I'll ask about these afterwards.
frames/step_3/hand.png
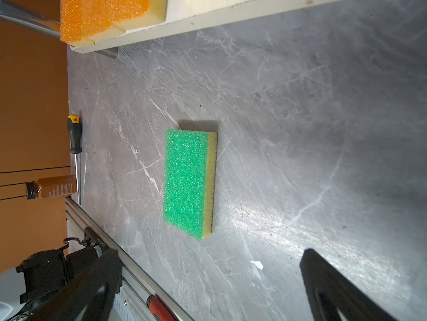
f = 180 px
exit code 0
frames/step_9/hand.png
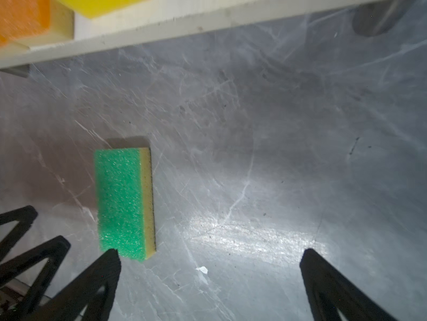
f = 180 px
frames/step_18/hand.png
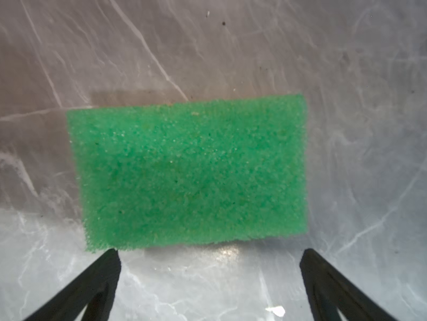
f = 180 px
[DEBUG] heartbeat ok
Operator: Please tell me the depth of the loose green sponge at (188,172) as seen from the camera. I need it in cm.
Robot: about 10.8 cm
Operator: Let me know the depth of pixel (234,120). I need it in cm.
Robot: about 10.6 cm
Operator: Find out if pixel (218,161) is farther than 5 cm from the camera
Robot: yes
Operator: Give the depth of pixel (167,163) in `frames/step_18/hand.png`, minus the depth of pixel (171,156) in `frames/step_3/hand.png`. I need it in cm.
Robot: -11.8 cm
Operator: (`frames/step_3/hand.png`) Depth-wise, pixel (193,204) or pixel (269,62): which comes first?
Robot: pixel (269,62)
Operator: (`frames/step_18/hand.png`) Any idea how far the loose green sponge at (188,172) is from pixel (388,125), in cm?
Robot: about 12.7 cm
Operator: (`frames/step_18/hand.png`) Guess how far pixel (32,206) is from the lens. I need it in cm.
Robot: about 10.9 cm
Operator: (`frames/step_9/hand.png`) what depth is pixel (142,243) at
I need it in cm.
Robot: about 19.8 cm
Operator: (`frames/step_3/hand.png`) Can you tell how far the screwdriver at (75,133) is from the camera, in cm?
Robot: about 47.1 cm
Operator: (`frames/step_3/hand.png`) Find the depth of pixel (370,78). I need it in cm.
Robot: about 12.1 cm
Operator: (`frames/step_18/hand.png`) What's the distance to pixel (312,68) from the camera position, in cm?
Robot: about 10.4 cm
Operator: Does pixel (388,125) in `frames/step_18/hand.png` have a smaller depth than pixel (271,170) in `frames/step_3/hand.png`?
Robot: yes
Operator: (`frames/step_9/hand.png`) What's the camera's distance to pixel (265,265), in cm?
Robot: about 16.3 cm
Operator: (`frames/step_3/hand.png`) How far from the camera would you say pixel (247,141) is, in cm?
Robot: about 18.1 cm
